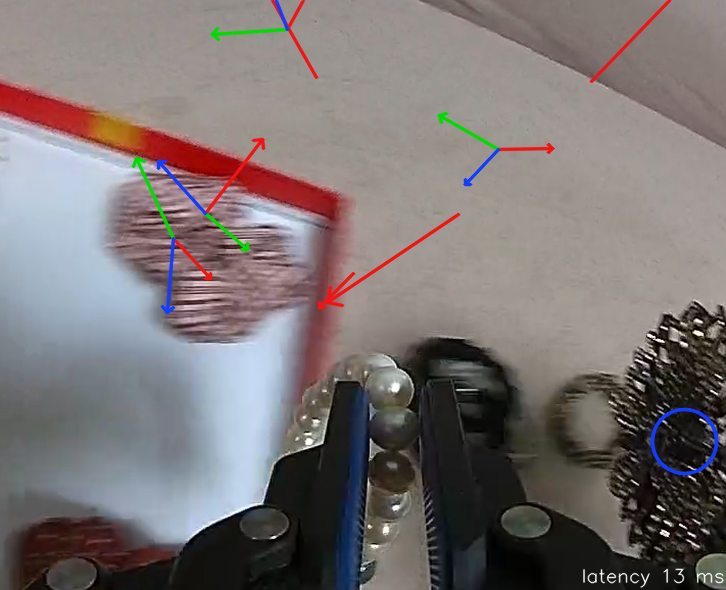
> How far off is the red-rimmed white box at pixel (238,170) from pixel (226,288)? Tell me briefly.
Straight line: 0.073 m.
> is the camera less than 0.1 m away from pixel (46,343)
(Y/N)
N
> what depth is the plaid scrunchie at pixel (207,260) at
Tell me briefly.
Approximately 0.265 m.
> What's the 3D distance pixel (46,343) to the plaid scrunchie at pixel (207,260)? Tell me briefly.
About 0.082 m apart.
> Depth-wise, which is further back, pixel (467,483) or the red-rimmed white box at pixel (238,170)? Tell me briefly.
My answer is the red-rimmed white box at pixel (238,170).
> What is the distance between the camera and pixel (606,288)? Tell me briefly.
0.391 m or so.
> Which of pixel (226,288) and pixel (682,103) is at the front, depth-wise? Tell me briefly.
I'd say pixel (226,288).
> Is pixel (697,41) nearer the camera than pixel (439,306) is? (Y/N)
N
